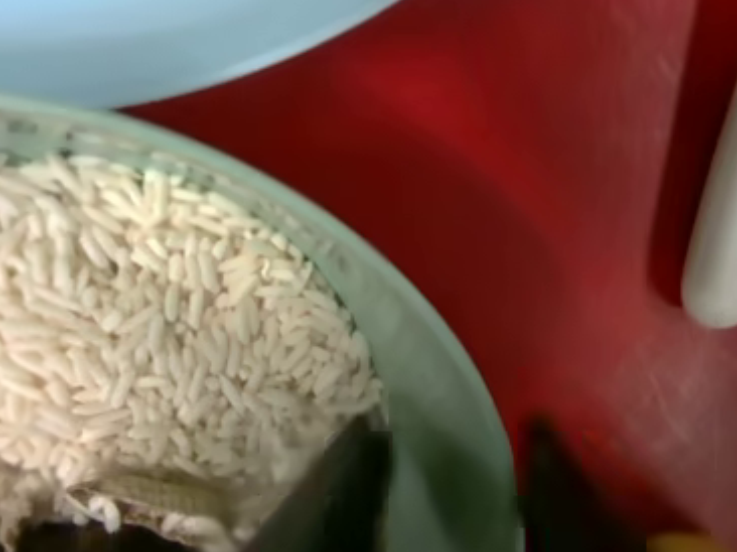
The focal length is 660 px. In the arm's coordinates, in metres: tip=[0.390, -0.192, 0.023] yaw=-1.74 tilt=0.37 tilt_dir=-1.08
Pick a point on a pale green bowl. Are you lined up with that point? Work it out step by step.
Pale green bowl: pixel (413, 335)
Where the gripper would land: (445, 442)
Gap right in the image: about -0.004 m
Gap up in the image: about 0.016 m
Image right, in the arm's axes = (cos(yaw), sin(yaw)) = (cos(-1.74), sin(-1.74)) = (-0.168, -0.986)
Image up, in the arm's axes = (-sin(yaw), cos(yaw)) = (0.986, -0.168)
Move = gap right * image right + gap up * image up = -0.004 * (-0.168, -0.986) + 0.016 * (0.986, -0.168) = (0.016, 0.001) m
Target = tip + move = (0.390, -0.192) + (0.016, 0.001) = (0.406, -0.191) m
Distance to move = sqrt(0.016^2 + 0.001^2) = 0.016 m
Lined up (within 0.02 m)? 0.016 < 0.02, so yes
